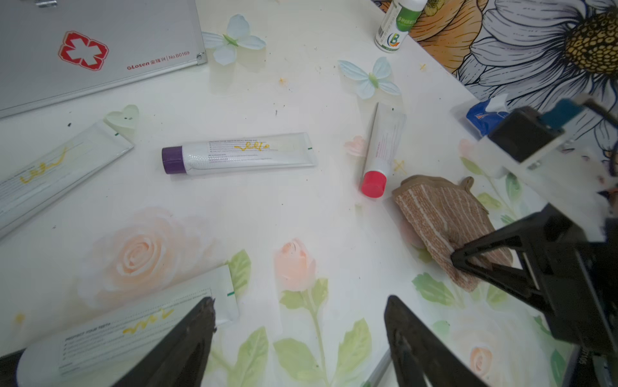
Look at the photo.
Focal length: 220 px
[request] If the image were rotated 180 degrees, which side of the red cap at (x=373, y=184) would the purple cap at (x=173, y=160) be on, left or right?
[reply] Right.
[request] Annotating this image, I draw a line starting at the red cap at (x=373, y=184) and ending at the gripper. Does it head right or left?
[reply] Left.
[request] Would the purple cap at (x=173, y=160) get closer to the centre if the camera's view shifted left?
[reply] Yes.
